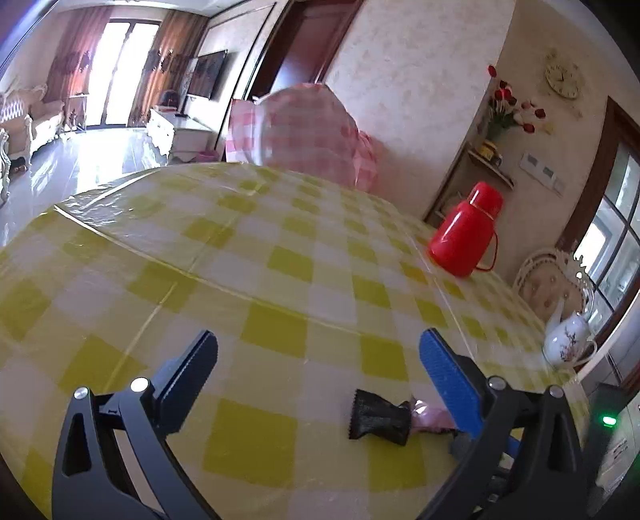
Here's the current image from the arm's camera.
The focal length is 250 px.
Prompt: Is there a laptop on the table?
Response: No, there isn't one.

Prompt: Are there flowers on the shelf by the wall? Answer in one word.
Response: Yes

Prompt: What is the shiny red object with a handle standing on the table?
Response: It is a red jug that looks like a thermos.

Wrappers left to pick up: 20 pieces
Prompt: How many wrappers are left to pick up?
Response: There are 20 pieces left to pick up.

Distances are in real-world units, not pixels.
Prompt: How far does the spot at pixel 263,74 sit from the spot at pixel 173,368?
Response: 2.531 m

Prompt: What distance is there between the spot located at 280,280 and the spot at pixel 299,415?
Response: 0.155 m

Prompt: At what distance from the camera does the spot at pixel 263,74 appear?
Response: 1.772 m

